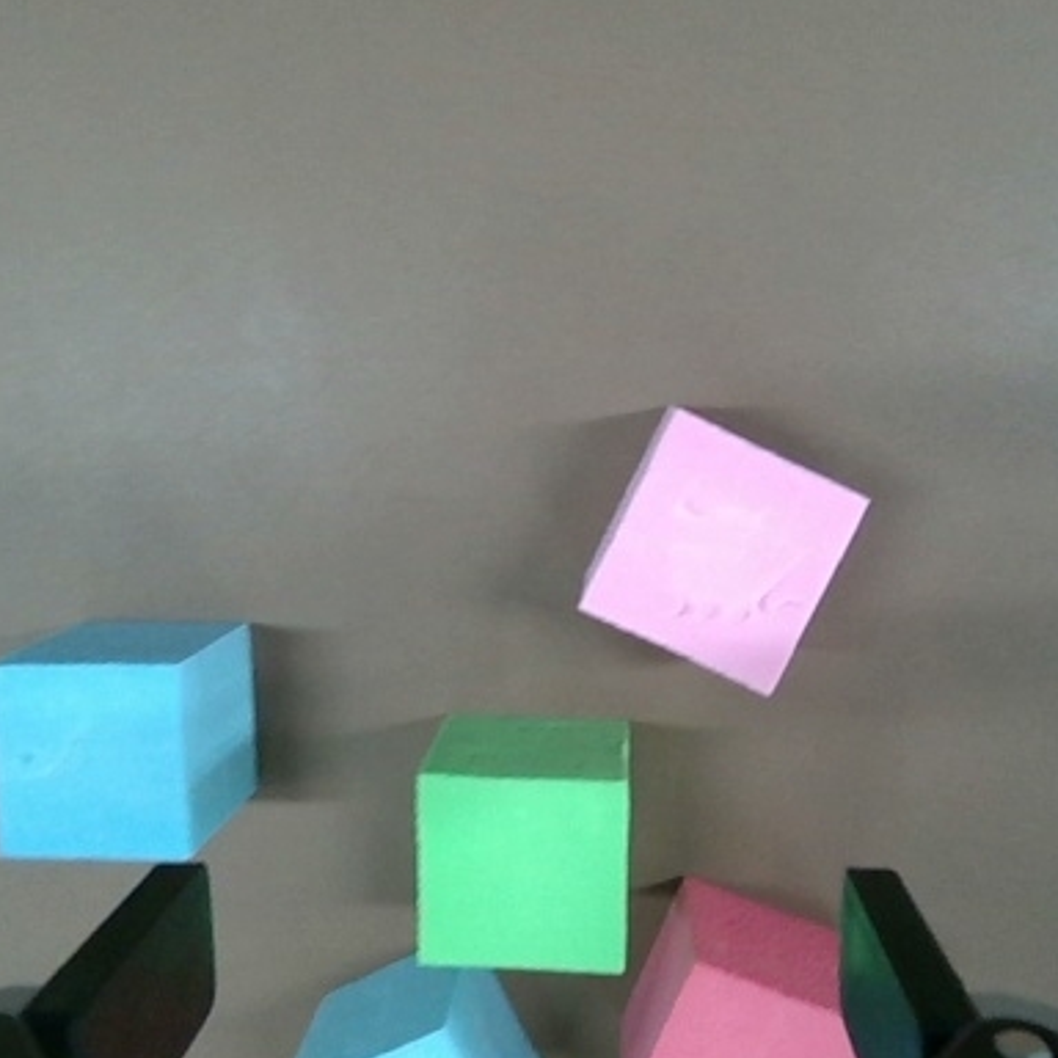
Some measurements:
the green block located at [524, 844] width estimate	63 mm
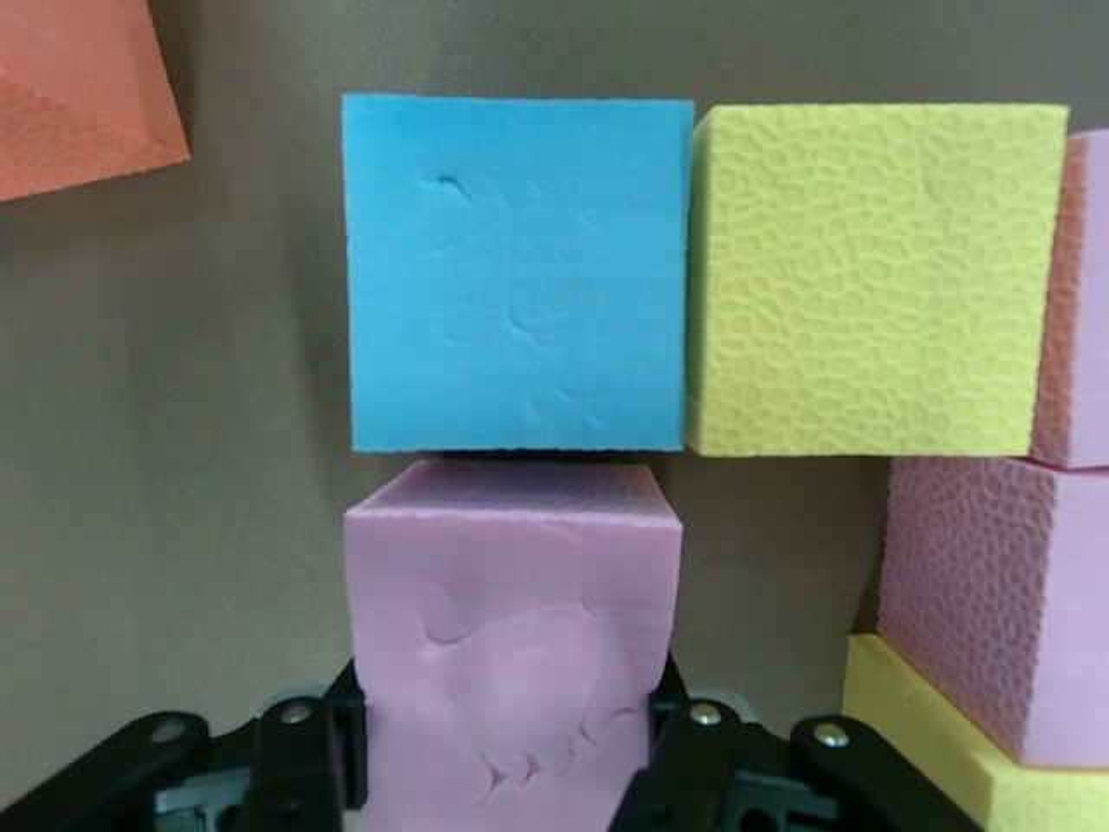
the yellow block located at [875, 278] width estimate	60 mm
